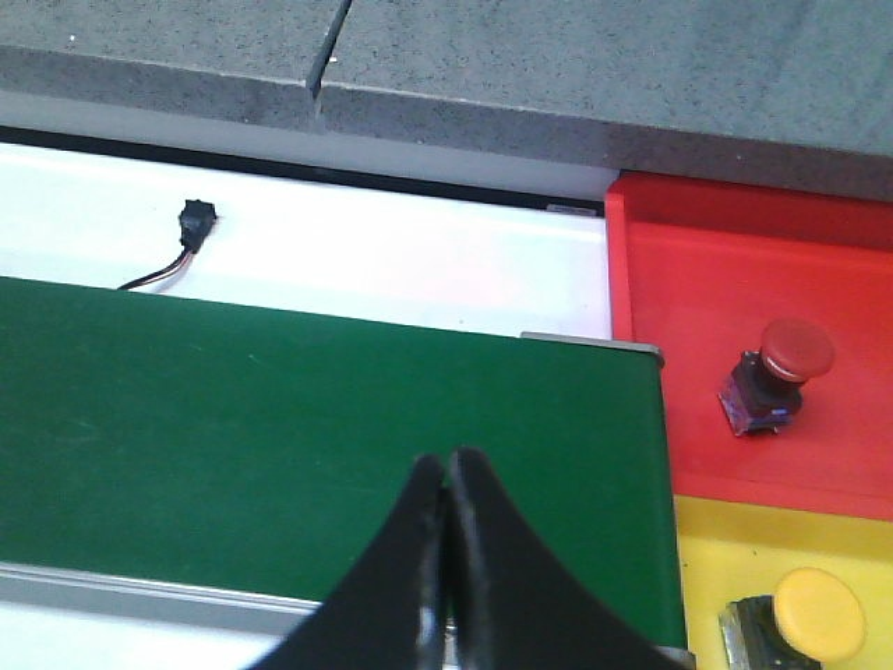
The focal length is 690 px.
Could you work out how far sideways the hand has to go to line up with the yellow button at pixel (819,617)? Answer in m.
right by 0.153 metres
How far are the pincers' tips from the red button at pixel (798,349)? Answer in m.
roughly 0.316 metres
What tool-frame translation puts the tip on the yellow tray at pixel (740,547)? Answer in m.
right by 0.160 metres, down by 0.181 metres and forward by 0.217 metres
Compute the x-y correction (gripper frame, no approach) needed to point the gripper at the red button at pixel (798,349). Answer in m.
right by 0.186 metres and down by 0.074 metres
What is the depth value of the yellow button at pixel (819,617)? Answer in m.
roughly 0.287 metres
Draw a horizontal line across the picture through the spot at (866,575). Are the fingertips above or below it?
above
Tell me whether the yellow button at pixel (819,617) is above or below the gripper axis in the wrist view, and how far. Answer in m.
down by 0.146 metres
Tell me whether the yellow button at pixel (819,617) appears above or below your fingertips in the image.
below
